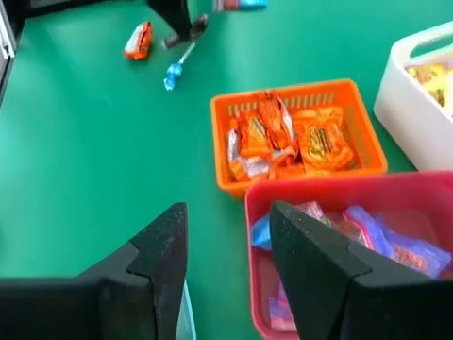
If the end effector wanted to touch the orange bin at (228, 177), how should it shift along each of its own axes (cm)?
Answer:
2 cm to the right / 6 cm down / 19 cm forward
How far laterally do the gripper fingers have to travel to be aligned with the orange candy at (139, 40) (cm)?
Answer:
10 cm to the left
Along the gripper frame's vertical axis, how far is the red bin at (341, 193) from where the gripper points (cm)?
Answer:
6 cm down
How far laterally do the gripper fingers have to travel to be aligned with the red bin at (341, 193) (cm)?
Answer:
12 cm to the right
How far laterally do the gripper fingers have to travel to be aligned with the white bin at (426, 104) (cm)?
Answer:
20 cm to the right
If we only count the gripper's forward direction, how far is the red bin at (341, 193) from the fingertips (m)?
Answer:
0.16 m
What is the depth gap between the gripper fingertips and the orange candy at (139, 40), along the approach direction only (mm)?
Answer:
410 mm
